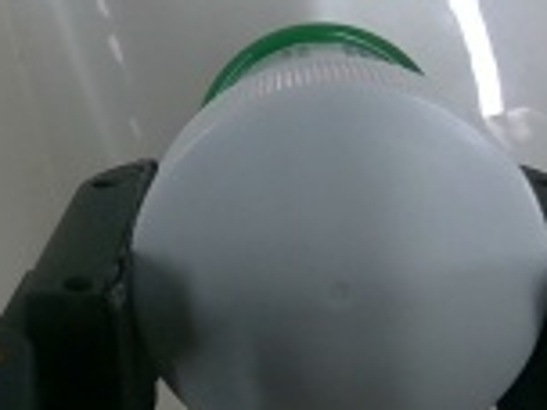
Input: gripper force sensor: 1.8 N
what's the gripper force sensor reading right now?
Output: 1.8 N
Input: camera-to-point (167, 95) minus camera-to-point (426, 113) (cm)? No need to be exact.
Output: 10 centimeters
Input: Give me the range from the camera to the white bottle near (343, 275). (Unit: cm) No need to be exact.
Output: 8 centimeters
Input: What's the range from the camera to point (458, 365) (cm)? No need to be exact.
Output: 8 centimeters
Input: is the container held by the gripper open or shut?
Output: shut, the lid is on
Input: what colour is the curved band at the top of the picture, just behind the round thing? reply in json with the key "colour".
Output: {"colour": "green"}
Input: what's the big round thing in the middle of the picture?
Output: it looks like a pale, ridged plastic lid on some kind of container.
